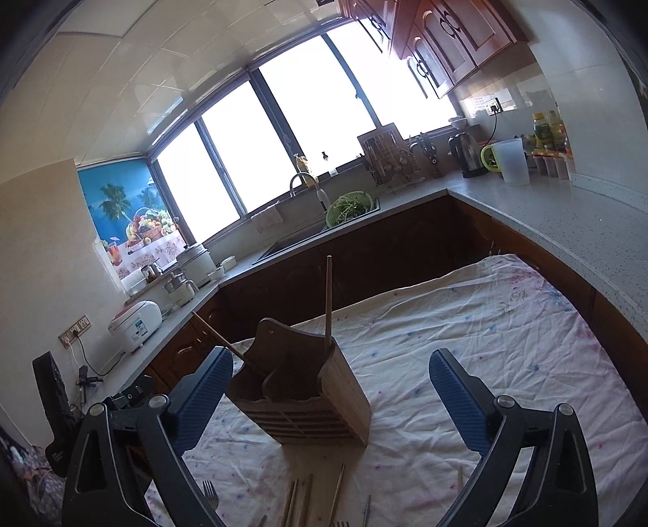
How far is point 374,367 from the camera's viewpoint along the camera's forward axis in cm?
39.1

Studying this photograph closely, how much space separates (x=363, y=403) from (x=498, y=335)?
0.737ft

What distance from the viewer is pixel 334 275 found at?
1.321m

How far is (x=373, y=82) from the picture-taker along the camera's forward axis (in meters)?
1.409

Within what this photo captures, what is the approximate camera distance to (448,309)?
41.5 cm

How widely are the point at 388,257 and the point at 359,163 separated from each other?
82.8cm

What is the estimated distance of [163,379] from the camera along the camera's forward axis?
2.966ft

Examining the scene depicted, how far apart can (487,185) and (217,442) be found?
1.145 meters

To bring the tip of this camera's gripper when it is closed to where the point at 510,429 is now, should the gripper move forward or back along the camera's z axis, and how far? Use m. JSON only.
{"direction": "back", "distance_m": 0.080}

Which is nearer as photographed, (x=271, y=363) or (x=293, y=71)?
(x=271, y=363)

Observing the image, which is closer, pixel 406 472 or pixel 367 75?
pixel 406 472

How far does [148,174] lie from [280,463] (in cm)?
264.1

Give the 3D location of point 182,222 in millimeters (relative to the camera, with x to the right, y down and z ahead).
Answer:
(-1448, -549, 2107)

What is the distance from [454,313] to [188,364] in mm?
1214

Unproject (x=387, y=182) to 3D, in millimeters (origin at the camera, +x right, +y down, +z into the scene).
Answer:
(355, -586, 1421)

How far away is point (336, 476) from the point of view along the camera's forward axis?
23.6 cm

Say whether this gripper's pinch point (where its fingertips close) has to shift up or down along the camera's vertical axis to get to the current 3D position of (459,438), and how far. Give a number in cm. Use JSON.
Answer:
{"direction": "down", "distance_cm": 14.5}

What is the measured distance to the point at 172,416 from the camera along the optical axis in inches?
2.47

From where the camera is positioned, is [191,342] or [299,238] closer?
[191,342]

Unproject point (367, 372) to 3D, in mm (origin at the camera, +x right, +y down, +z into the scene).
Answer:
(62, 155, 388)

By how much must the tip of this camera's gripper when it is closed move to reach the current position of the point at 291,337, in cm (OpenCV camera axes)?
(-4.5, 3.2, 15.4)

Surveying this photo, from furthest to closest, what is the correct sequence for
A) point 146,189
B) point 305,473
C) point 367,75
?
1. point 146,189
2. point 367,75
3. point 305,473

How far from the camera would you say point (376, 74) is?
1.375m

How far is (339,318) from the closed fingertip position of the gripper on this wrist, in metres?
0.414

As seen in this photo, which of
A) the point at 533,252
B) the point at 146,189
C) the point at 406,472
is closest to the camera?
the point at 406,472

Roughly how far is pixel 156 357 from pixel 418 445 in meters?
1.153

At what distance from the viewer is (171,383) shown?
0.935 m
